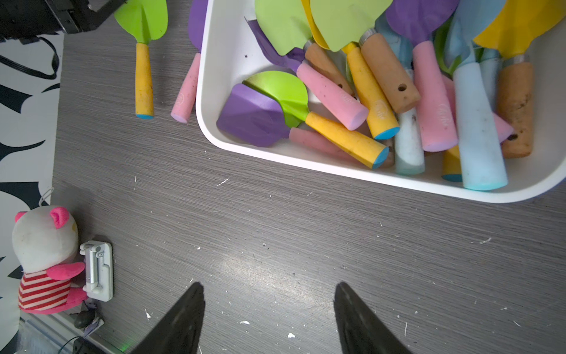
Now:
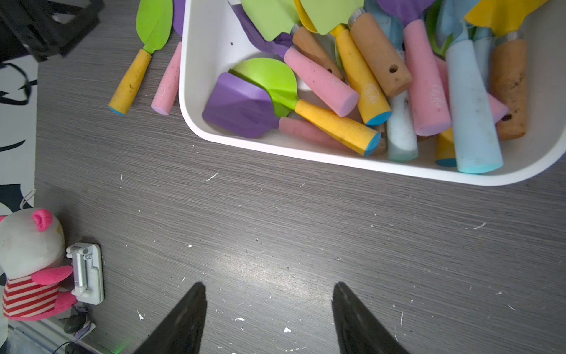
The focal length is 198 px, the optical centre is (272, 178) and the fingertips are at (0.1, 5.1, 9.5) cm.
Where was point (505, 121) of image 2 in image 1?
[511, 141]
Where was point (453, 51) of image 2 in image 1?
[460, 72]
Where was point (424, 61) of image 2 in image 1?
[432, 81]
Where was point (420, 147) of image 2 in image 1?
[427, 162]
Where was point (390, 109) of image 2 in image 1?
[398, 125]
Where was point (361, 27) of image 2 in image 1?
[372, 47]
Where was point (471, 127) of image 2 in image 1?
[477, 145]
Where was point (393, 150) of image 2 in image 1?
[401, 164]
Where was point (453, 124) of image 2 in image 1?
[459, 142]
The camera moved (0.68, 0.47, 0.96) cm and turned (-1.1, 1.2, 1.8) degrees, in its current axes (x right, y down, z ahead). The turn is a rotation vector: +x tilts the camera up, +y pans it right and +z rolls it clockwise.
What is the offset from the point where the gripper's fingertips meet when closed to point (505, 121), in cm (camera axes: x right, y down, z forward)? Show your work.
Match in image 1: (511, 141)
Lens distortion: small, but non-square pixels can throw off triangulation
Estimated depth ≈ 17.3 cm
Right of the camera ≈ 20.4 cm
Down from the camera ≈ -4.6 cm
From the fingertips = (right, down, depth) − fingertips = (20.4, -4.6, 17.3) − (0.1, 5.1, 9.5) = (20.3, -9.7, 7.8) cm
Between the fingers? no
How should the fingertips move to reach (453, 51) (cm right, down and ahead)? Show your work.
Match in image 1: (460, 72)
Lens distortion: small
Corrected for the turn = (460, 72) rotated by (1.1, -1.2, -1.8) degrees = (451, 63)
Parallax in y = 63 − 51 = 12 px
Pixels from centre = 63 − 178 = -115 px
Depth = (focal length × move down − pixels from centre × move ahead) ÷ parallax = (198 × 0.47 − (-115) × 0.96) ÷ 12 = (93.06 − (-110.4)) ÷ 12 = 203.46 ÷ 12 = 17.0 cm
Right of the camera ≈ 15.6 cm
Down from the camera ≈ -10.2 cm
From the fingertips = (right, down, depth) − fingertips = (15.6, -10.2, 17.0) − (0.1, 5.1, 9.5) = (15.5, -15.3, 7.5) cm
Between the fingers? no
